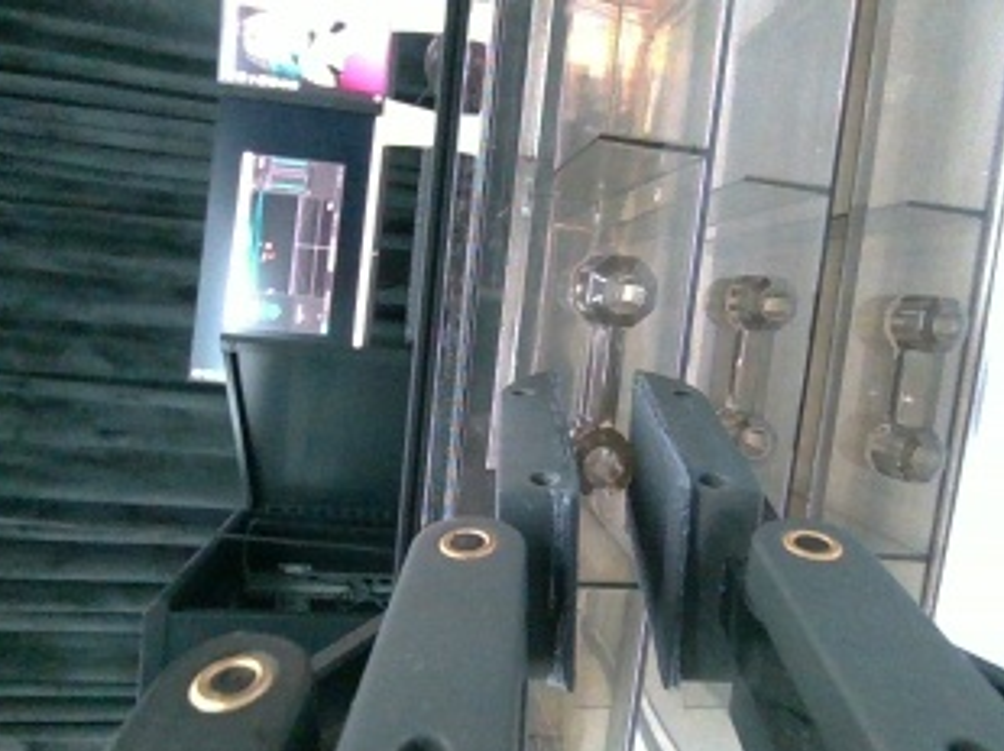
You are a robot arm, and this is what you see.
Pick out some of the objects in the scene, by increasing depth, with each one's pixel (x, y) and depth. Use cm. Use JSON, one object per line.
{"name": "computer monitor", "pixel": [325, 53], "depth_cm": 128.5}
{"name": "computer monitor", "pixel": [289, 182], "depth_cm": 139.1}
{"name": "black plastic box", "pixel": [309, 558], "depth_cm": 151.7}

